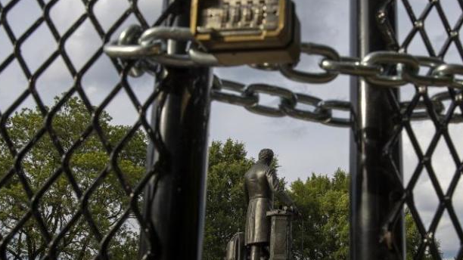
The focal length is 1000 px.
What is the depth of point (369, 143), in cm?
65.9
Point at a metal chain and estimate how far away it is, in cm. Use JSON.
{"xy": [328, 64], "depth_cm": 64.7}
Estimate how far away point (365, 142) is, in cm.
66.0
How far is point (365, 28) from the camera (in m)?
0.663
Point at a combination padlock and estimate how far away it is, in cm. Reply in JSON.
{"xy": [247, 26], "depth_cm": 63.6}
